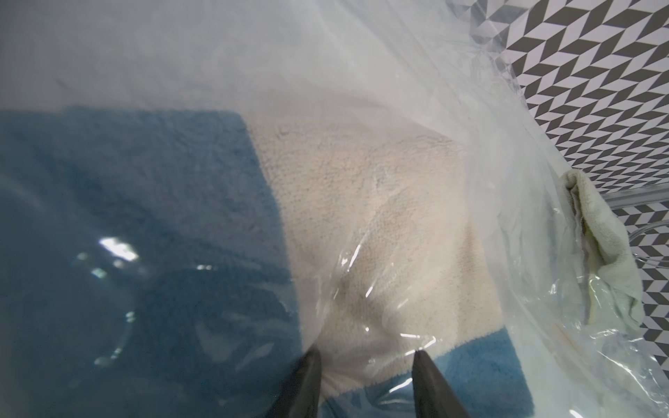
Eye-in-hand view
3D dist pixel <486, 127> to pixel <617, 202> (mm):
641
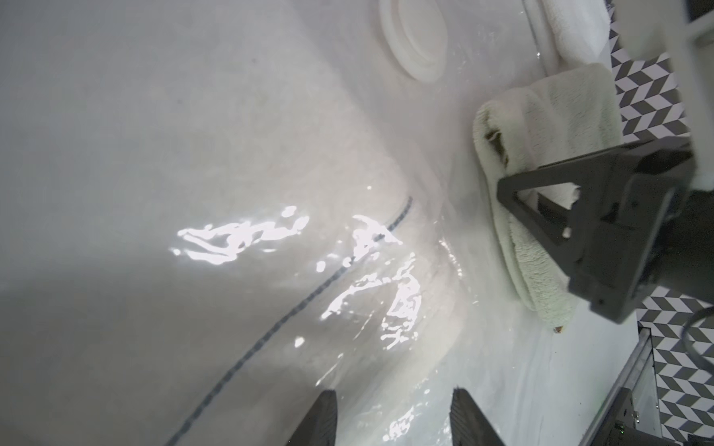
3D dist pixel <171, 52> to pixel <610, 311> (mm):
191
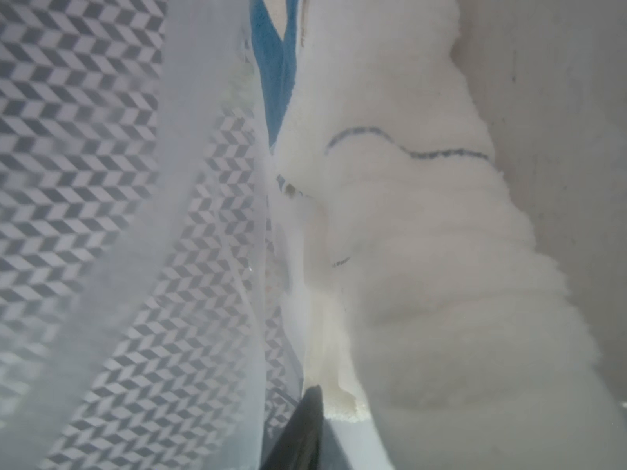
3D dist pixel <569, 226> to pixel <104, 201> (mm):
514
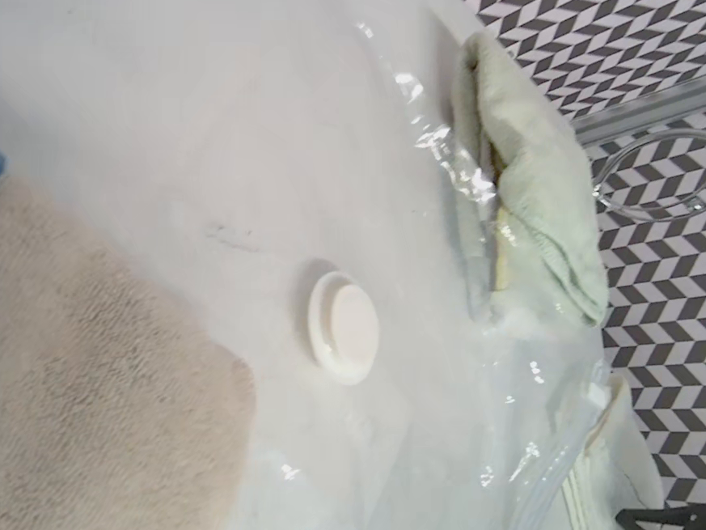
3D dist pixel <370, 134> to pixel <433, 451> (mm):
204
